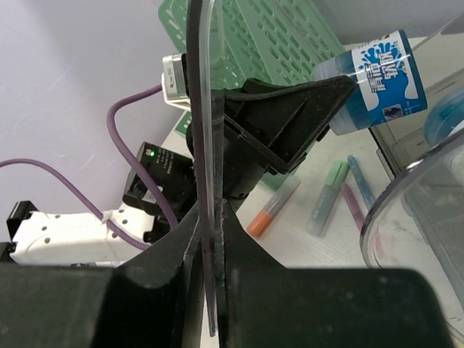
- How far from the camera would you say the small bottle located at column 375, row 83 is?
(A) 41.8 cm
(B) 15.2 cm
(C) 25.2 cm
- (C) 25.2 cm
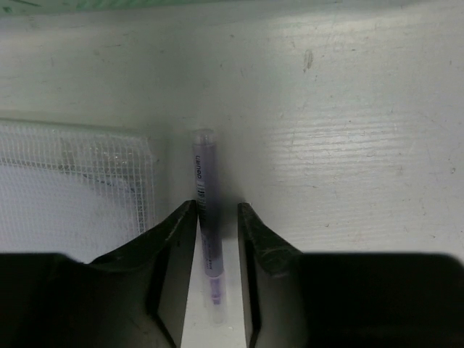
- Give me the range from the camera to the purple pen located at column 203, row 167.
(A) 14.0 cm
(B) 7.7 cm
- (A) 14.0 cm
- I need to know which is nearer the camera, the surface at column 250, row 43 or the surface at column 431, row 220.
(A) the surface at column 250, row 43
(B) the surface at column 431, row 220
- (A) the surface at column 250, row 43
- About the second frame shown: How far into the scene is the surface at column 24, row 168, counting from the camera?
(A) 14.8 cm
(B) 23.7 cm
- (A) 14.8 cm
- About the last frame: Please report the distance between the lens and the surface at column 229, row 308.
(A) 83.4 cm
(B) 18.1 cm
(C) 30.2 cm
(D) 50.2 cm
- (B) 18.1 cm
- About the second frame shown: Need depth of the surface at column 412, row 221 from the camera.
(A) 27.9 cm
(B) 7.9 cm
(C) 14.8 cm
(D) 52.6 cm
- (C) 14.8 cm
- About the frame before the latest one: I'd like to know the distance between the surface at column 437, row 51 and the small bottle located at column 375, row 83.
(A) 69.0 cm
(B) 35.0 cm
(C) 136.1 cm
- (B) 35.0 cm
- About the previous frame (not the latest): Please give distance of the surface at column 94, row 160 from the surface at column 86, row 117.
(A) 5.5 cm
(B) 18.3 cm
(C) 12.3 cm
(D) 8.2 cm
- (C) 12.3 cm
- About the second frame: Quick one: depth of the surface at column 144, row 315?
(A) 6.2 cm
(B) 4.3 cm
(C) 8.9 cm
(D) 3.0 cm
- (A) 6.2 cm
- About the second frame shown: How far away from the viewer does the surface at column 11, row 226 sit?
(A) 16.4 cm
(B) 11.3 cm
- (A) 16.4 cm
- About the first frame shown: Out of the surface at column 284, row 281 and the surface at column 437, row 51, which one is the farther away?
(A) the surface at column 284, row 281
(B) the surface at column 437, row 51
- (B) the surface at column 437, row 51
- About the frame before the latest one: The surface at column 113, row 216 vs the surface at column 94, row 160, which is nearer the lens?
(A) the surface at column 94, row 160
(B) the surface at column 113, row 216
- (B) the surface at column 113, row 216
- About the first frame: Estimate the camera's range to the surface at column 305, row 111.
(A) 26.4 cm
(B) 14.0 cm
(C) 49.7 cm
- (A) 26.4 cm
